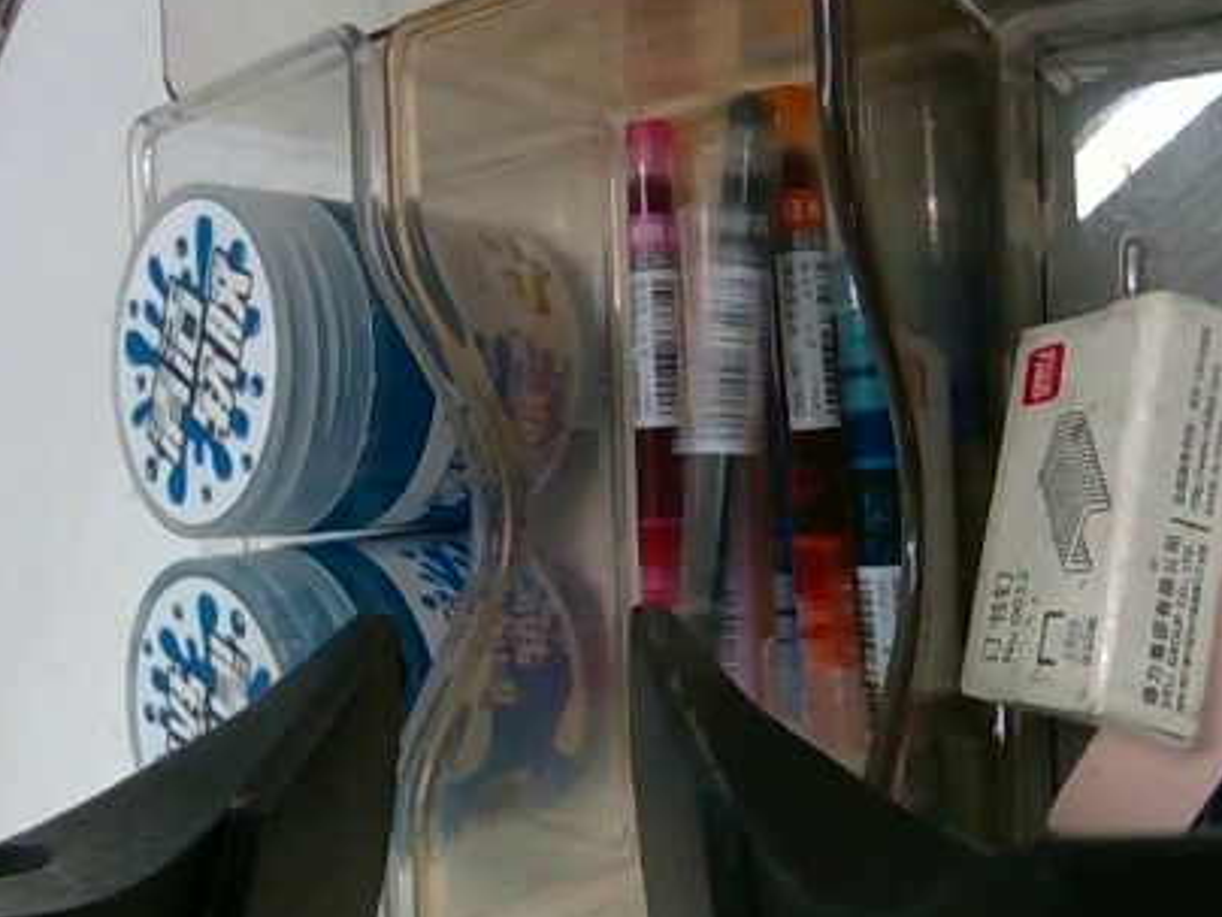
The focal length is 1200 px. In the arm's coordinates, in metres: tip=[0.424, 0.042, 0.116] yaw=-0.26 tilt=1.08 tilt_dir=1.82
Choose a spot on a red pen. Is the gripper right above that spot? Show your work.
Red pen: at (648, 137)
Spot straight below the gripper: (811, 592)
Error right in the picture ≈ -0.036 m
Error up in the picture ≈ 0.085 m
Picture right, in the arm's axes = (cos(yaw), sin(yaw)) = (cos(-0.26), sin(-0.26)) = (0.966, -0.257)
Picture up, in the arm's axes = (-sin(yaw), cos(yaw)) = (0.257, 0.966)
Move = error right × picture right + error up × picture up = -0.036 × (0.966, -0.257) + 0.085 × (0.257, 0.966) = (-0.013, 0.091) m
Target = tip + move = (0.424, 0.042) + (-0.013, 0.091) = (0.411, 0.133) m
Length of the move = √((-0.013)² + 0.091²) = 0.092 m
Lined up (within 0.02 m)? 0.092 ≥ 0.02, so no
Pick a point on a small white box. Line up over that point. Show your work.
Small white box: at (1111, 512)
Spot straight below the gripper: (811, 592)
Error right in the picture ≈ 0.055 m
Error up in the picture ≈ 0.014 m
Picture right, in the arm's axes = (cos(yaw), sin(yaw)) = (cos(-0.26), sin(-0.26)) = (0.966, -0.257)
Picture up, in the arm's axes = (-sin(yaw), cos(yaw)) = (0.257, 0.966)
Move = error right × picture right + error up × picture up = 0.055 × (0.966, -0.257) + 0.014 × (0.257, 0.966) = (0.057, -0.001) m
Target = tip + move = (0.424, 0.042) + (0.057, -0.001) = (0.481, 0.041) m
Length of the move = √(0.057² + (-0.001)²) = 0.057 m
Lined up before moving (within 0.02 m)? 0.057 ≥ 0.02, so no
